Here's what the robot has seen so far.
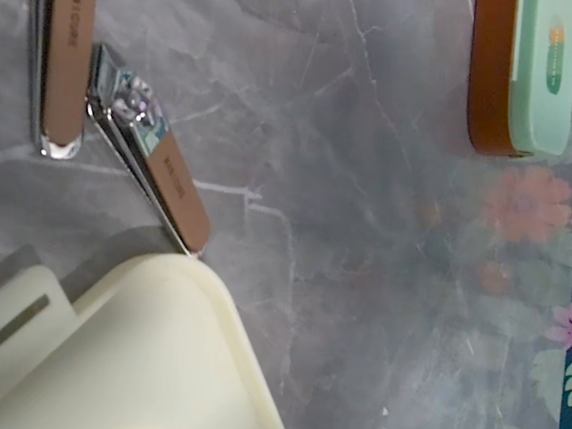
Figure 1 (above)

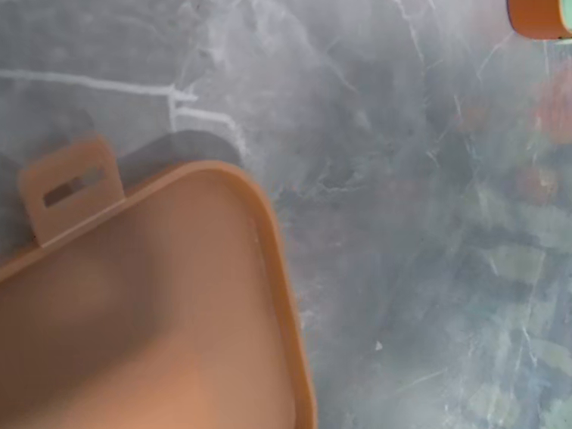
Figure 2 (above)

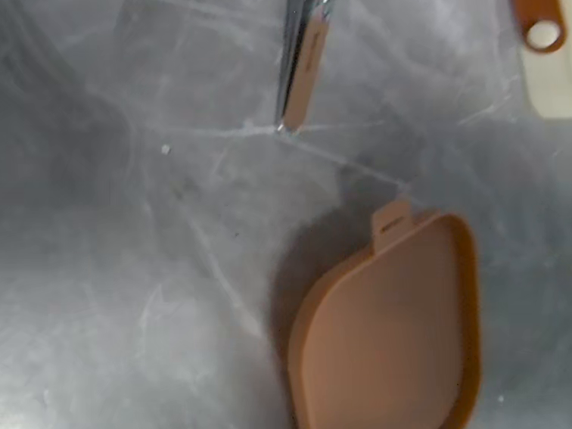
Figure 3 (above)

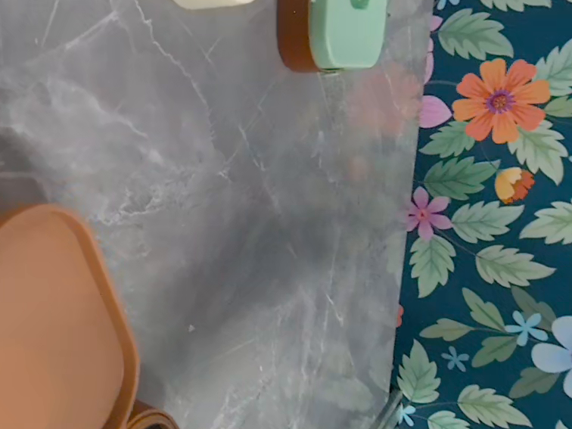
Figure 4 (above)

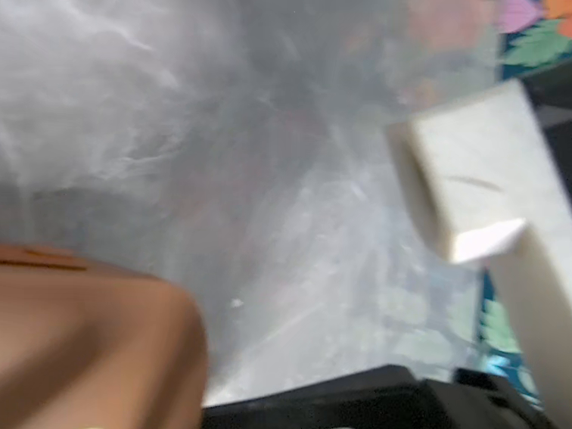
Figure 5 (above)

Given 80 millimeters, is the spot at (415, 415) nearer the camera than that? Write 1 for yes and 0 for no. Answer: 0
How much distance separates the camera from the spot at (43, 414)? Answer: 91 millimeters
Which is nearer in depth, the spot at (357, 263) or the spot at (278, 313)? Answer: the spot at (278, 313)
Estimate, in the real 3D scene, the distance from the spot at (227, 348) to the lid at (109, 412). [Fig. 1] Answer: 45 millimeters
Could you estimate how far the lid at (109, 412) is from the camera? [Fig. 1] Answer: 115 millimeters
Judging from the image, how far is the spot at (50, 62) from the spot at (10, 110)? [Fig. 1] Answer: 13 millimeters
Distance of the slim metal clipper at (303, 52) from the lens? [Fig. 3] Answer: 193 millimeters
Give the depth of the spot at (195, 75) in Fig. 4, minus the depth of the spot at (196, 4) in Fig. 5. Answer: 73 millimeters
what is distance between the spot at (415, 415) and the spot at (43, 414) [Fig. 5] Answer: 102 millimeters
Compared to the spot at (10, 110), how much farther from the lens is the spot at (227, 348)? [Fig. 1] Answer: 60 millimeters
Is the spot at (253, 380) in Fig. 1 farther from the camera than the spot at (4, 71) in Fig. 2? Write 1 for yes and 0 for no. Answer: 1
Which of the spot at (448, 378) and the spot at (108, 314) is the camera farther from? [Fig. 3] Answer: the spot at (448, 378)
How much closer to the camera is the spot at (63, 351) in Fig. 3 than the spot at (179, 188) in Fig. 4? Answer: 88 millimeters
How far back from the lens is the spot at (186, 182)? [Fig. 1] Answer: 132 millimeters
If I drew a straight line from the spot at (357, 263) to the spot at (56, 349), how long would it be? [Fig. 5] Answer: 236 millimeters
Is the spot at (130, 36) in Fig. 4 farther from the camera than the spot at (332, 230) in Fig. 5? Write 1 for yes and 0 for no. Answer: 0
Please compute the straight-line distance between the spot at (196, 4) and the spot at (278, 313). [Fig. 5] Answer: 130 millimeters
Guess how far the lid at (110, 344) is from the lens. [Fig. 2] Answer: 108 millimeters
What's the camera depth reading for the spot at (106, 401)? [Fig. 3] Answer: 156 millimeters
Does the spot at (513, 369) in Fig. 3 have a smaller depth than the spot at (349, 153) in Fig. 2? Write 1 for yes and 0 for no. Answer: 0
